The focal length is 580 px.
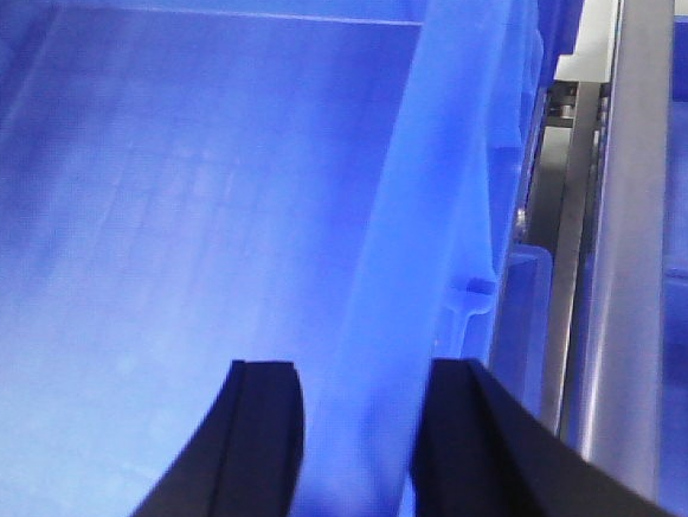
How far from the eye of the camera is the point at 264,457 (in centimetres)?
8.1

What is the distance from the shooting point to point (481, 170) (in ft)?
0.436

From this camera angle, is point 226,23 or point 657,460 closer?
point 657,460

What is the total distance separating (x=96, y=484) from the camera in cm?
25.9

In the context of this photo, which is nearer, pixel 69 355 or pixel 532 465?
pixel 532 465

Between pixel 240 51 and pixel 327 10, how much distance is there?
54 mm

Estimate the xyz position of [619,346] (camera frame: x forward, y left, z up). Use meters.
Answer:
(0.276, -0.130, -0.041)

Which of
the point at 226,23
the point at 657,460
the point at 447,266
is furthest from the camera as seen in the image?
the point at 226,23

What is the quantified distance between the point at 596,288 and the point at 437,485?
0.778 feet

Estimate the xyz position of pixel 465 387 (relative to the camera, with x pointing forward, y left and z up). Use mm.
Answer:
(101, -21, -22)

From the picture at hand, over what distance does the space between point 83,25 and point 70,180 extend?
0.354 feet

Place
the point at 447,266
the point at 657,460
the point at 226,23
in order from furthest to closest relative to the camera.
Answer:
the point at 226,23 > the point at 657,460 > the point at 447,266

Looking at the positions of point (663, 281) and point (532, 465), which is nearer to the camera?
point (532, 465)

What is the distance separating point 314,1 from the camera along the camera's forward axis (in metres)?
0.319

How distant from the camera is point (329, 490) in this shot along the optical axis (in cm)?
9.8

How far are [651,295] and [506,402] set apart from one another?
0.230m

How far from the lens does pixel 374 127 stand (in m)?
0.301

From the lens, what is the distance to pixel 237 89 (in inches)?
12.42

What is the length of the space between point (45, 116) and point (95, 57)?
0.148ft

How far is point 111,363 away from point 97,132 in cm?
13.3

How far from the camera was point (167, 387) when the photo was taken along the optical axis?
26.4 cm

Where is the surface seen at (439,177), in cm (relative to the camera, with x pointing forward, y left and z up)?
(12.5, -2.1, 1.7)

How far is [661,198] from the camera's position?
0.310m
